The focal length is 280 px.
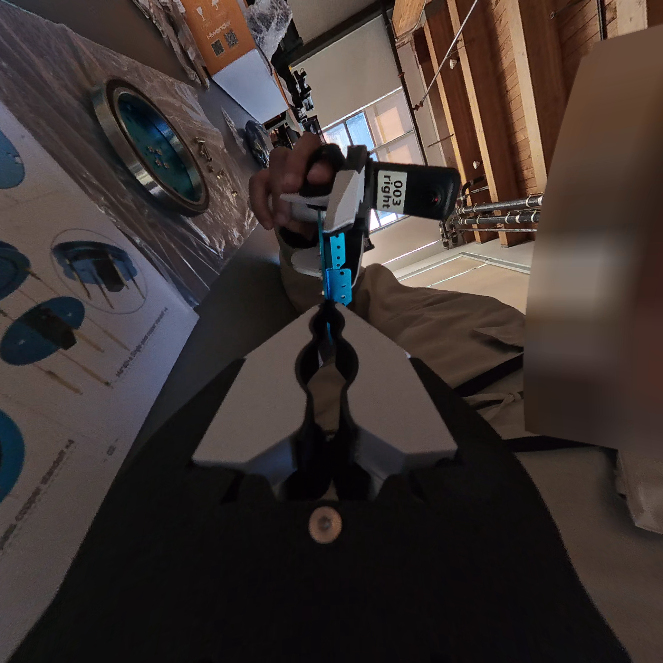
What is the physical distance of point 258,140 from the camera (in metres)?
0.531

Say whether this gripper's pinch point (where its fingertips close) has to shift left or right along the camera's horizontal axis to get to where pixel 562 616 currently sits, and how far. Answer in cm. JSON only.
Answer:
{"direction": "right", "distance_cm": 3.3}

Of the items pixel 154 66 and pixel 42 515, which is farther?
pixel 154 66

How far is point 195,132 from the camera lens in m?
0.319

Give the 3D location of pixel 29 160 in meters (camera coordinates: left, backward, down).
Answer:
(0.140, -0.129, -0.079)

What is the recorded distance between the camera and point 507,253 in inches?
169.92

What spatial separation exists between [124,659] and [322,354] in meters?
0.416

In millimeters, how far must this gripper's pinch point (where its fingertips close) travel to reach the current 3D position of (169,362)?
102

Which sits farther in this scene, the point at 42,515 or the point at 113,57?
the point at 113,57

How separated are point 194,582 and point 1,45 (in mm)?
245

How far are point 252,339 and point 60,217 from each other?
161 millimetres

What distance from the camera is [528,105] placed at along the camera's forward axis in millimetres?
3084

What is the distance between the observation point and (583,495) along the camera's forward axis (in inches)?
9.66

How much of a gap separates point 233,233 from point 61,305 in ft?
0.731

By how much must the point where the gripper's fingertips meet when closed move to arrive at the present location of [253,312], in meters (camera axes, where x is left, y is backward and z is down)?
(0.082, -0.140, -0.005)

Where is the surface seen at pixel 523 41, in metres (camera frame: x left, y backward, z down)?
(-1.948, -2.820, -2.939)

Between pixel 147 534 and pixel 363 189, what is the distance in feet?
0.844

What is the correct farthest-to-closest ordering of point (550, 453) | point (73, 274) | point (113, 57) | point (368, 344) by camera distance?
point (550, 453) → point (113, 57) → point (73, 274) → point (368, 344)

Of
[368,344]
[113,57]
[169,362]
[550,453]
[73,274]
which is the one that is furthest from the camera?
[550,453]

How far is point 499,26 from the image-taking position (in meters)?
3.506

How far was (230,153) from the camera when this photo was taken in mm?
409

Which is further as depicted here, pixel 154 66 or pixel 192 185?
pixel 154 66

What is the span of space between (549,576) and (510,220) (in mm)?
4622

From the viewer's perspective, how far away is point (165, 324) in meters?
0.171

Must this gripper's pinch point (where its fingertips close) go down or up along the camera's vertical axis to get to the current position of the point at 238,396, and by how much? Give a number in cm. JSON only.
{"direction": "down", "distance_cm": 3.3}

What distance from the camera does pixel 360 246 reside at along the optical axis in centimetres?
23.8

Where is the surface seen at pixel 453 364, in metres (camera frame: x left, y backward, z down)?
(-0.159, -0.363, 0.043)
